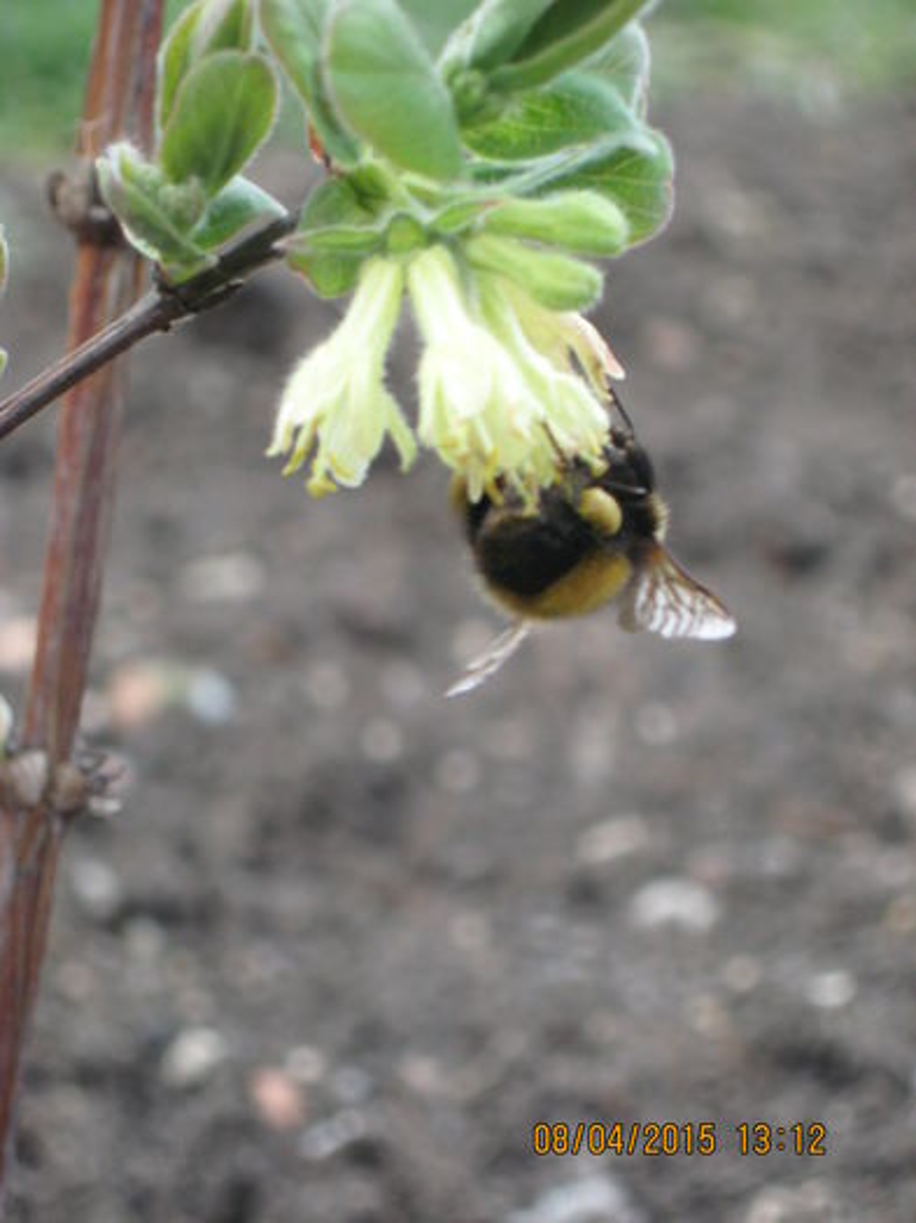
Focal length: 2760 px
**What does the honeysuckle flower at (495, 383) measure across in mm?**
around 12 mm

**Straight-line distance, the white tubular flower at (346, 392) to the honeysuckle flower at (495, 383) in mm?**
around 10 mm

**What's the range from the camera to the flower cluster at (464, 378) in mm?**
around 184 mm

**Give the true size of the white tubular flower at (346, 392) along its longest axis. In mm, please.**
around 17 mm

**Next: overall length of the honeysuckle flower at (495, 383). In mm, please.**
around 18 mm

